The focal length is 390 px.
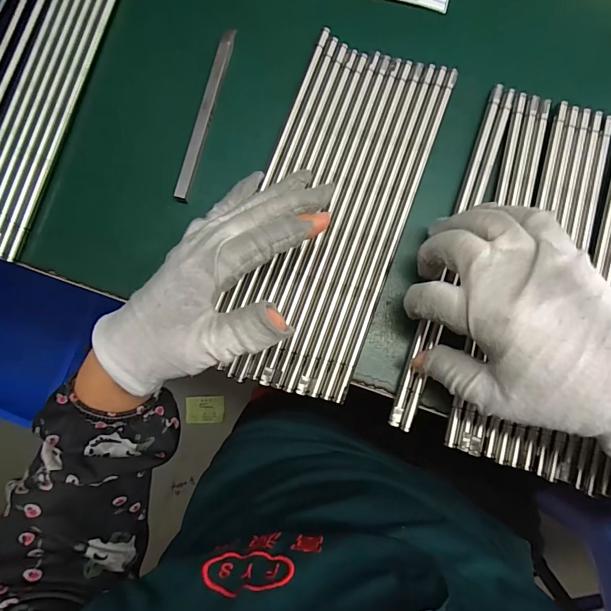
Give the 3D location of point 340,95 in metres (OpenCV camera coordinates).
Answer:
(0.025, -0.149, 0.277)

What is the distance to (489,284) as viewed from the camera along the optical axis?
0.646ft

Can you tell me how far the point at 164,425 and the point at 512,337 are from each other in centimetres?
21.2

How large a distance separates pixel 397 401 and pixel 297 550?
104 millimetres

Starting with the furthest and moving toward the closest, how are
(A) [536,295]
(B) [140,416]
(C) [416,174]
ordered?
(C) [416,174]
(B) [140,416]
(A) [536,295]

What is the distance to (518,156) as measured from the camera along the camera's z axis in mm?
269

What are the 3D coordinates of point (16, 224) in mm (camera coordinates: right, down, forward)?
(-201, -56, 271)

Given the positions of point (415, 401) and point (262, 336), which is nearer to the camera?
point (262, 336)

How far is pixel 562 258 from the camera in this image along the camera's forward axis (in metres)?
0.20

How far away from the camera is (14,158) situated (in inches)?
10.80

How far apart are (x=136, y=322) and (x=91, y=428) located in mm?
68

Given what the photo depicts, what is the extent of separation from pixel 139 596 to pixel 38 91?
1.101 feet

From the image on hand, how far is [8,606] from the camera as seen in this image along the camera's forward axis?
0.21 m

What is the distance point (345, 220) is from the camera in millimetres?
265

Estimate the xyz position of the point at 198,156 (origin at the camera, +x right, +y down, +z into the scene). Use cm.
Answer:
(-7.5, -10.5, 27.6)

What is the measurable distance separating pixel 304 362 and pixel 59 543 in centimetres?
17.8

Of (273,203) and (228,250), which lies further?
(273,203)

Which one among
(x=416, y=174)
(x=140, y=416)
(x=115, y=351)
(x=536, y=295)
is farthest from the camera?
(x=416, y=174)

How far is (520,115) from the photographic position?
27.2 centimetres

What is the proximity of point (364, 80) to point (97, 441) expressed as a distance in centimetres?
29.0

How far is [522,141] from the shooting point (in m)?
0.27

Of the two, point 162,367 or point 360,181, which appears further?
point 360,181

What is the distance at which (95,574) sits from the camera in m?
0.24
